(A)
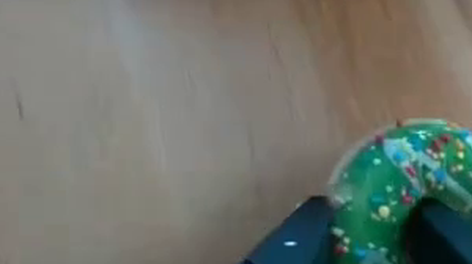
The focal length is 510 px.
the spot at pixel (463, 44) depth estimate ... 132 mm
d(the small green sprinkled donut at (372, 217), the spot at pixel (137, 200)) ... 55 mm
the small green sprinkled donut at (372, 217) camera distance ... 92 mm
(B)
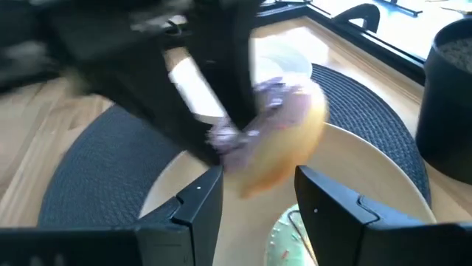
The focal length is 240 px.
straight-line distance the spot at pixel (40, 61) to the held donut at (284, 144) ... 102 mm
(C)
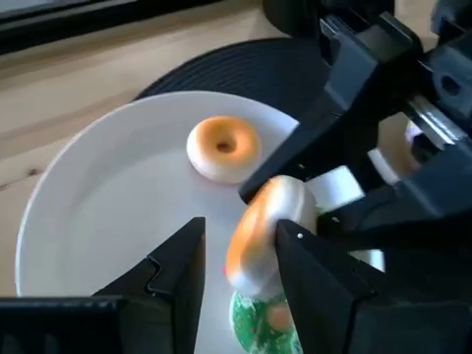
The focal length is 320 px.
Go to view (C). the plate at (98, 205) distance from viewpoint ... 192 mm
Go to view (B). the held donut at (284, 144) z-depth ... 116 mm
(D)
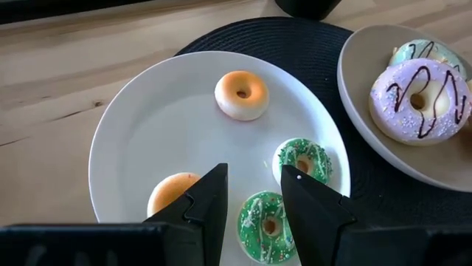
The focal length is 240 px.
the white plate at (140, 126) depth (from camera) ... 198 mm
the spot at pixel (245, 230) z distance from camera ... 168 mm
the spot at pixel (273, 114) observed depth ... 231 mm
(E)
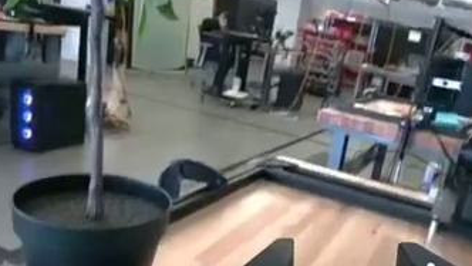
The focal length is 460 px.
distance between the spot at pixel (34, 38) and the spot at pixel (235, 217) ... 3505 mm
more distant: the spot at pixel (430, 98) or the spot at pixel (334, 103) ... the spot at pixel (334, 103)
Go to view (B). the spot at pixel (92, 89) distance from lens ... 86 mm
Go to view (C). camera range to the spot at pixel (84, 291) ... 168 mm
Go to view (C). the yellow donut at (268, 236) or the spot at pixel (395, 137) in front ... the yellow donut at (268, 236)
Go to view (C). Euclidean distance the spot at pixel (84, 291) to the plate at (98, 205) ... 51 mm
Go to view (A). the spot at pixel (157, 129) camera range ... 126 mm
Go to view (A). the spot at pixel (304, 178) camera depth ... 121 mm
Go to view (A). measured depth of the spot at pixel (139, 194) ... 122 mm
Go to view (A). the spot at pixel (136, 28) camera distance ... 135 mm
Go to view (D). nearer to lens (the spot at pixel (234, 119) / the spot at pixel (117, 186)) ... the spot at pixel (117, 186)
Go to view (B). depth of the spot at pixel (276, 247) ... 147 mm
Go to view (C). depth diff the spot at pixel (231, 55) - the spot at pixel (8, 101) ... 57 mm
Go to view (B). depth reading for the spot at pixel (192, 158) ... 222 mm
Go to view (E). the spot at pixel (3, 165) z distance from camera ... 3027 mm
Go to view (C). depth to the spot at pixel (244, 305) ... 165 mm
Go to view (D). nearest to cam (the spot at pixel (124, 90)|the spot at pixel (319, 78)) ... the spot at pixel (124, 90)
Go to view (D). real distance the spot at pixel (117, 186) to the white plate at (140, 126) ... 52 mm
